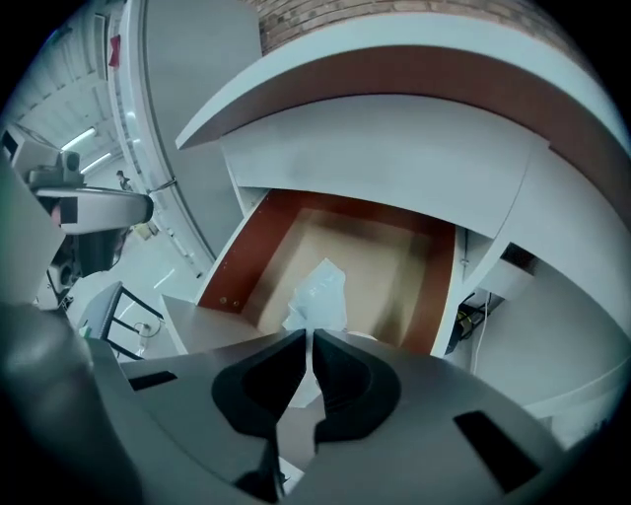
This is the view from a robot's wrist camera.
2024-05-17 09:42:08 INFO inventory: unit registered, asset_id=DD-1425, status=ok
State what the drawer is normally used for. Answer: Storing things
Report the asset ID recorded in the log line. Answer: The asset ID is DD-1425.
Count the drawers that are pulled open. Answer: One drawer is pulled open.
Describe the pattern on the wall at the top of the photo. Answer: Rows of bricks
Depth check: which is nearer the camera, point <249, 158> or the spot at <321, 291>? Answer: The spot at <321, 291>.
